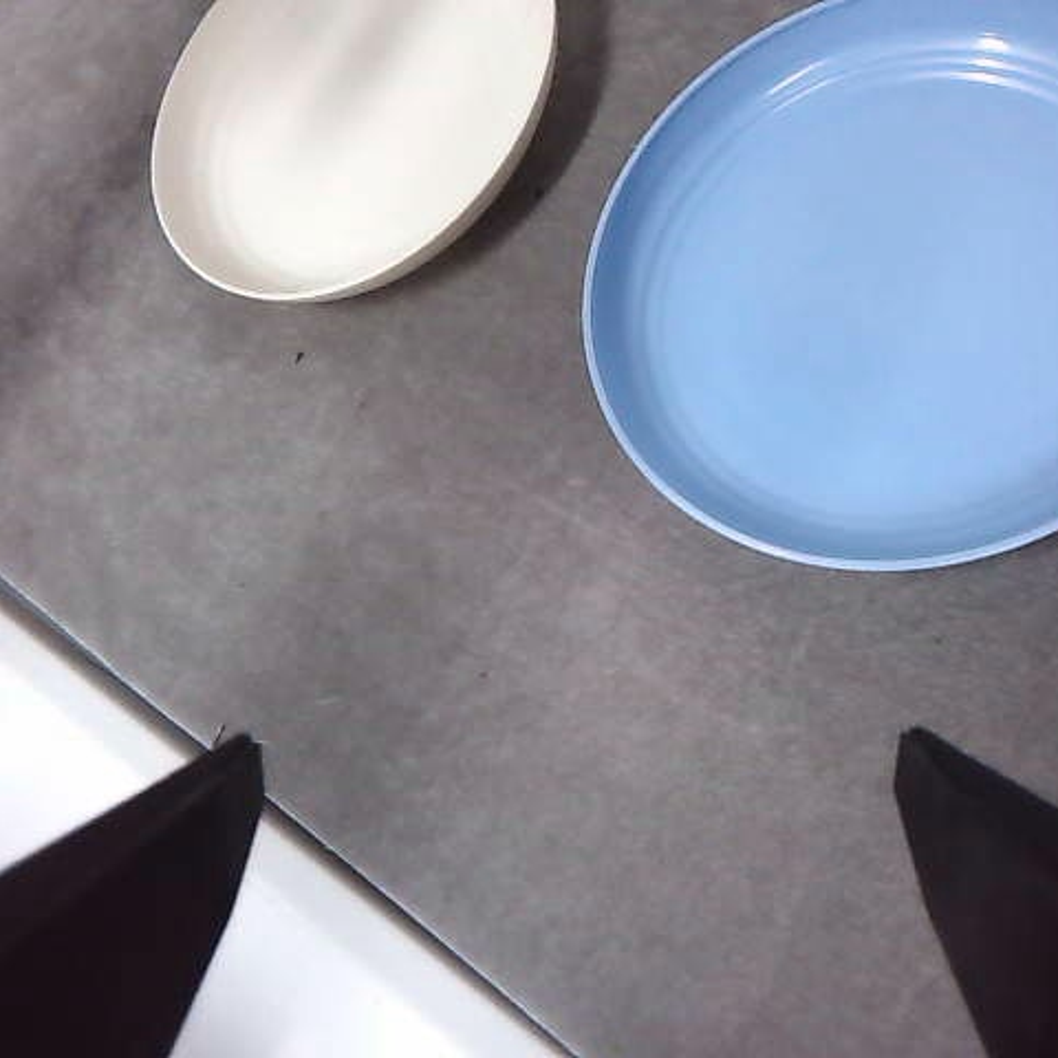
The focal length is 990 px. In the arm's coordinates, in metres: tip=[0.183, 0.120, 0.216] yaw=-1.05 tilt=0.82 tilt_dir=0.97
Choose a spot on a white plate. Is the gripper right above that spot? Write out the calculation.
White plate: pixel (353, 133)
Spot straight below the gripper: (858, 842)
Error right in the image ≈ -0.188 m
Error up in the image ≈ 0.298 m
Image right, in the arm's axes = (cos(yaw), sin(yaw)) = (cos(-1.05), sin(-1.05)) = (0.498, -0.867)
Image up, in the arm's axes = (-sin(yaw), cos(yaw)) = (0.867, 0.498)
Move = error right × image right + error up × image up = -0.188 × (0.498, -0.867) + 0.298 × (0.867, 0.498) = (0.165, 0.311) m
Target = tip + move = (0.183, 0.120) + (0.165, 0.311) = (0.348, 0.431) m
Length of the move = √(0.165² + 0.311²) = 0.352 m
Lined up (within 0.02 m)? 0.352 ≥ 0.02, so no
